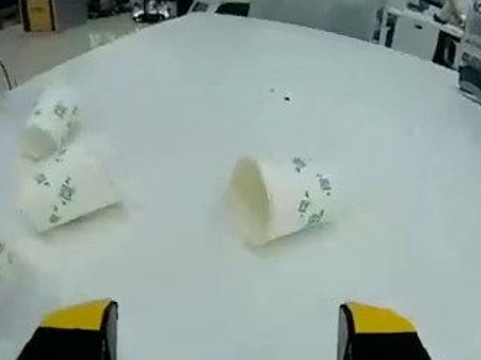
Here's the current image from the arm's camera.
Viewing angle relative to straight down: 49°
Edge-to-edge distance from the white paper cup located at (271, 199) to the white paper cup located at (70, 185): 0.10m
